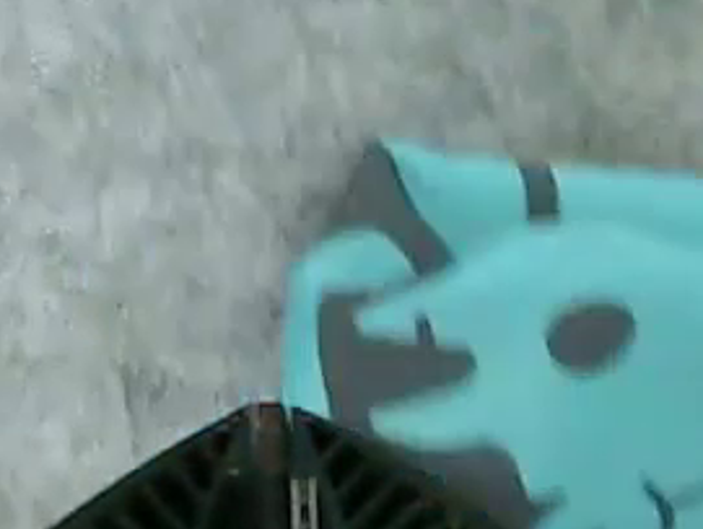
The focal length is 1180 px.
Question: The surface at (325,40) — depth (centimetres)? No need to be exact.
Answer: 16cm.

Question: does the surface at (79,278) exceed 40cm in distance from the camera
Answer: No.

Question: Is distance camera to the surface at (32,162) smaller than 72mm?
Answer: No.

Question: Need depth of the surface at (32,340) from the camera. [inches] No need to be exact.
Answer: 6in.

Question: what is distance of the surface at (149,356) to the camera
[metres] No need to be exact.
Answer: 0.16m.

